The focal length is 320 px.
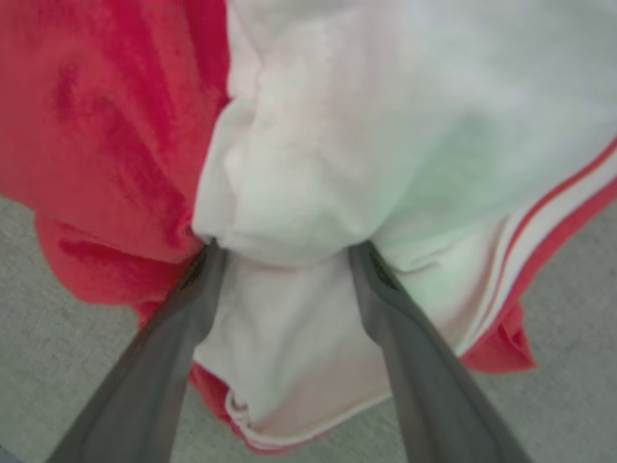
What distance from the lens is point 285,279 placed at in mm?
102

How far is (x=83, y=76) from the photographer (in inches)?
3.05

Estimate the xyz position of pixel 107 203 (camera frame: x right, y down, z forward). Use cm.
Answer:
(-5.7, -0.8, 8.4)

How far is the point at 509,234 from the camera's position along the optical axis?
0.10m

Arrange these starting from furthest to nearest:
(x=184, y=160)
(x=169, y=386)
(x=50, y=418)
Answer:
(x=50, y=418) → (x=184, y=160) → (x=169, y=386)

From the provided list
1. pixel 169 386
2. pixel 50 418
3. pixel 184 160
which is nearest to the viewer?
pixel 169 386

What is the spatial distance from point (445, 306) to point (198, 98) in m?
0.10

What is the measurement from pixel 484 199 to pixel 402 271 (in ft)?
0.10

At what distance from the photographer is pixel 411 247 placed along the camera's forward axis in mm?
100

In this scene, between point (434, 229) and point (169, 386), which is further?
point (434, 229)

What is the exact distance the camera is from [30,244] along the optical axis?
3.81 inches

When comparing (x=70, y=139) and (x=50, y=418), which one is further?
(x=50, y=418)

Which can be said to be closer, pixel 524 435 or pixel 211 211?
pixel 211 211

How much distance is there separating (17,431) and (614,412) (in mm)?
242

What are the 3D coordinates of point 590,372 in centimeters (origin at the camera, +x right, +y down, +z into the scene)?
(11.0, 5.5, 12.6)

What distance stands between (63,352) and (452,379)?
0.12 m

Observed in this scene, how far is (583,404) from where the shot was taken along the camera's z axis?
12.9 centimetres

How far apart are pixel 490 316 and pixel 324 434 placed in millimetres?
73

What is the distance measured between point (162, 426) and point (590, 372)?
15.5 cm

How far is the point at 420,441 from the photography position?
2.38 inches

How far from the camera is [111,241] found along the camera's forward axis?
3.43 inches

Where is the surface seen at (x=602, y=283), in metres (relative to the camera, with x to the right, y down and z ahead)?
(0.107, 0.019, 0.119)

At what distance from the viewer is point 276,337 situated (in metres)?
0.10
